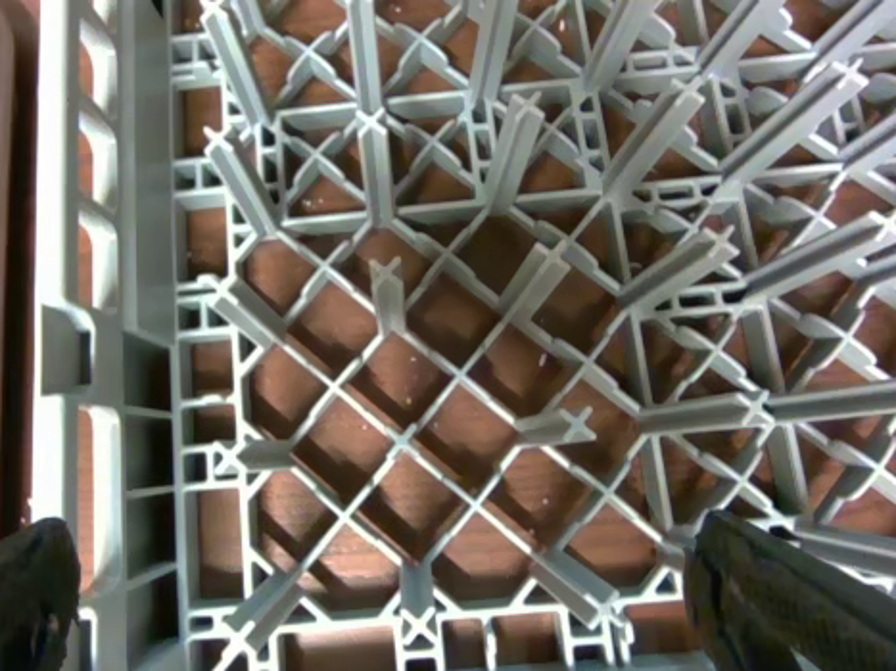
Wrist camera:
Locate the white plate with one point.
There isn't a white plate in this view.
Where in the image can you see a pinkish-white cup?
No pinkish-white cup in view, so I can't say.
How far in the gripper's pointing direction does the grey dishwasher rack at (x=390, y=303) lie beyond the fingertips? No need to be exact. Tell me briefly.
13 cm from the fingertips.
